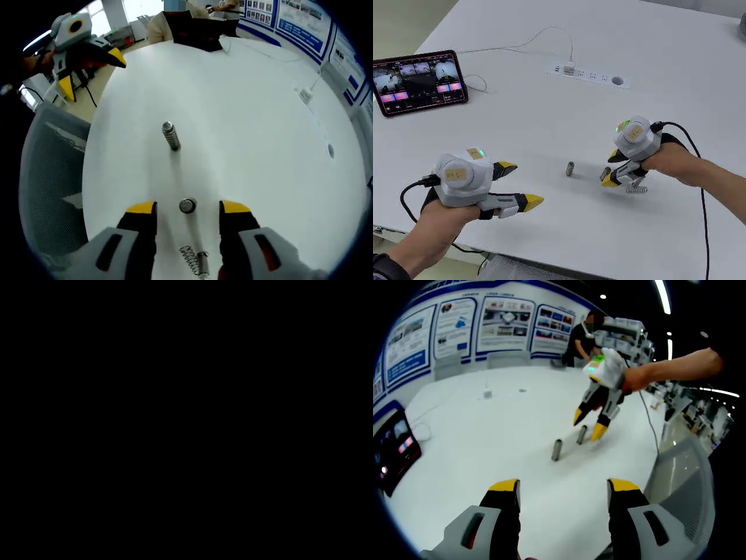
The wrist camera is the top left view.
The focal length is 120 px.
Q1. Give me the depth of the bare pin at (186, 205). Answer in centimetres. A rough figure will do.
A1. 10 centimetres

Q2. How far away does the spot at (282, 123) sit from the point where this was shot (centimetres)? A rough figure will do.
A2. 19 centimetres

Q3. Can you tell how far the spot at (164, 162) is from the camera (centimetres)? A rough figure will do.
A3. 18 centimetres

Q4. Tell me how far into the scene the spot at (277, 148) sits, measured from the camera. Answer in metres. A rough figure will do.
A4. 0.17 metres

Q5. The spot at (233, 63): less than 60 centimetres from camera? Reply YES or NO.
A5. YES

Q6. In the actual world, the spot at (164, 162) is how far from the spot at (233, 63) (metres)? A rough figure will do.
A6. 0.34 metres

